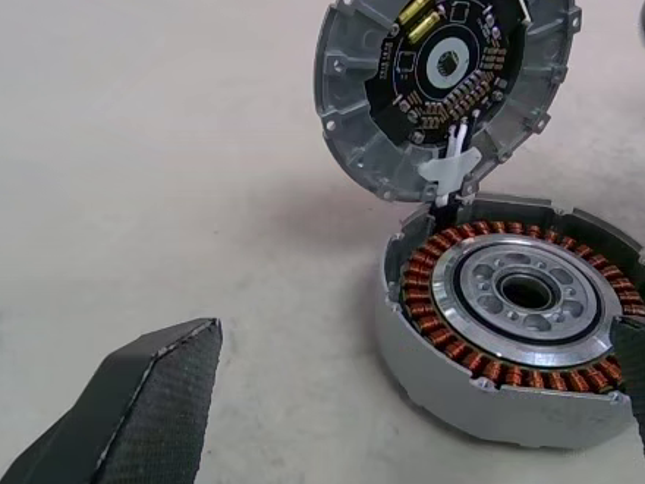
Let me check the distance from the point at (x=361, y=18) to the point at (x=229, y=417).
[A] 0.107 m [B] 0.064 m

[A] 0.107 m

What distance is the point at (x=257, y=415) from the camera at?
[A] 0.097 m [B] 0.148 m [C] 0.042 m [D] 0.064 m

[B] 0.148 m

Tell me how far into the scene the point at (x=229, y=417) sits, measured from the camera.
[A] 0.038 m [B] 0.060 m [C] 0.094 m [D] 0.148 m

[D] 0.148 m

The point at (x=515, y=327) vs the point at (x=132, y=407), which is nearer the lens?
[A] the point at (x=515, y=327) [B] the point at (x=132, y=407)

[B] the point at (x=132, y=407)

depth of the point at (x=361, y=18)
[A] 0.149 m [B] 0.425 m [C] 0.717 m [D] 0.251 m

[A] 0.149 m

